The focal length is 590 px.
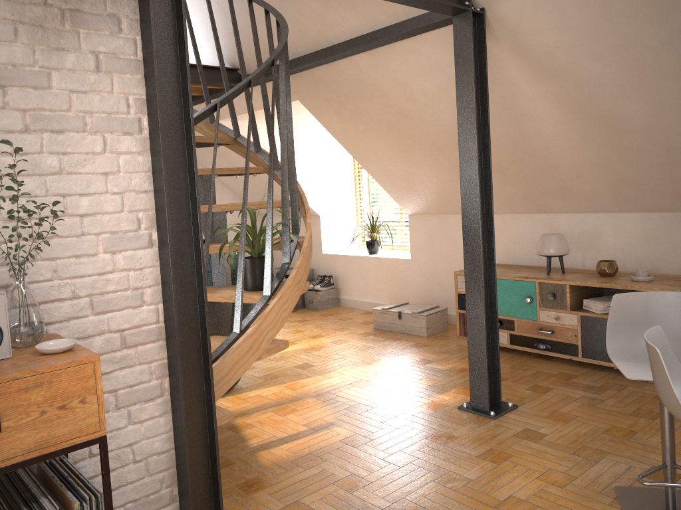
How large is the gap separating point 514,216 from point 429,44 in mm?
1959

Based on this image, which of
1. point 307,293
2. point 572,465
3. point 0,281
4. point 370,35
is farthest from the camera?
point 307,293

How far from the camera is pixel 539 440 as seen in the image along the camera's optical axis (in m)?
3.11

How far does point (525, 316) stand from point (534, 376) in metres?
0.55

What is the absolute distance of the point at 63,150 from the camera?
201cm

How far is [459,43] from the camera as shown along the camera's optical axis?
11.2 feet

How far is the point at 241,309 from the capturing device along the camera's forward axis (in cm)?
268

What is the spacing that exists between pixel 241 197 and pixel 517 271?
425 centimetres

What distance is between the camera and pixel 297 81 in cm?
493

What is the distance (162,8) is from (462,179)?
6.43 feet

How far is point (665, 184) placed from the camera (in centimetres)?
401

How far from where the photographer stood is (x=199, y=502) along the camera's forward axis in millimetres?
2313

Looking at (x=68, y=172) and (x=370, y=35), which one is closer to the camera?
(x=68, y=172)

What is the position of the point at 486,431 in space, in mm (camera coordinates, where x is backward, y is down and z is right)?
(-3262, 1116, 808)

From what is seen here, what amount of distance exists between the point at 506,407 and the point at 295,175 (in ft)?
6.16

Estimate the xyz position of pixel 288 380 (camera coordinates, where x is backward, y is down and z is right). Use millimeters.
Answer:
(-4347, 1115, -380)

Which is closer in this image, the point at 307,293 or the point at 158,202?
the point at 158,202

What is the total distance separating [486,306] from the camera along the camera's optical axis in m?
3.55

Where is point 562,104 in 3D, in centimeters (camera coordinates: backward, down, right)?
(-379, -81, 143)

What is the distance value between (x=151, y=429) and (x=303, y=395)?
189cm

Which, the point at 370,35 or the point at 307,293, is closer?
the point at 370,35

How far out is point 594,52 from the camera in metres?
3.34

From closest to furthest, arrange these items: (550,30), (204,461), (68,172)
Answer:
(68,172) → (204,461) → (550,30)
